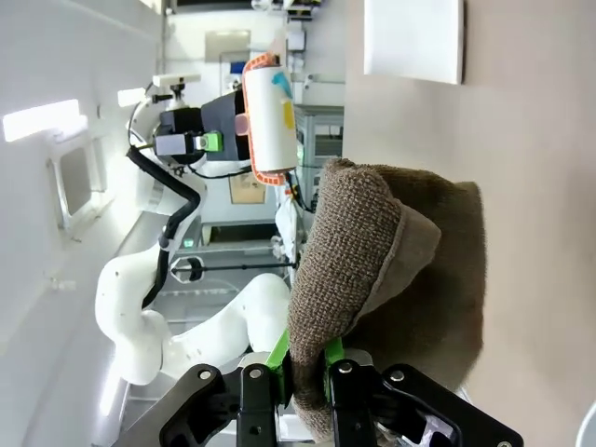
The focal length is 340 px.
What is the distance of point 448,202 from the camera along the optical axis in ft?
0.506

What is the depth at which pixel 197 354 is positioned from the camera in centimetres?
71.5

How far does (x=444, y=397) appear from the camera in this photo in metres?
0.088

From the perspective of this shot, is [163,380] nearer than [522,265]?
No

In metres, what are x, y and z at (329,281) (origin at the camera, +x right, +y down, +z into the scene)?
(0.011, 0.018, 0.118)

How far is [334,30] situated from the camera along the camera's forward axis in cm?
327.5

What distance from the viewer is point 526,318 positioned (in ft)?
0.846

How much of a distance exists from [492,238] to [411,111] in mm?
239

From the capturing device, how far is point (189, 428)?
9.5 cm

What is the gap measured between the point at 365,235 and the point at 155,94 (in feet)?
1.625

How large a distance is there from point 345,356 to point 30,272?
8.215ft

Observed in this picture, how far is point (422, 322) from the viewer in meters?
0.155

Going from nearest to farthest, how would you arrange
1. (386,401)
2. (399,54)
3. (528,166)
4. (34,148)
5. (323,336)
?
1. (386,401)
2. (323,336)
3. (528,166)
4. (399,54)
5. (34,148)

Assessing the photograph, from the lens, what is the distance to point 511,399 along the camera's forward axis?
266 millimetres

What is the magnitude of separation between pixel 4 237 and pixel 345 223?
91.78 inches

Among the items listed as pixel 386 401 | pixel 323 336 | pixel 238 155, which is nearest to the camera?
pixel 386 401

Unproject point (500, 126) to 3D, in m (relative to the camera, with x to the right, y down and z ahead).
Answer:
(0.196, -0.102, 0.280)

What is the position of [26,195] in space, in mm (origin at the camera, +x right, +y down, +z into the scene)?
(-1872, -245, 1800)

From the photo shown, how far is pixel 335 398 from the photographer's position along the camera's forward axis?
3.75 inches

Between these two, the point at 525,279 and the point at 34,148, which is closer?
the point at 525,279

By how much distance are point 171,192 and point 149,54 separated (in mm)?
4952

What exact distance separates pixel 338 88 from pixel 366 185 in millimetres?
2811

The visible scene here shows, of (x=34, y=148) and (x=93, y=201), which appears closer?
(x=34, y=148)
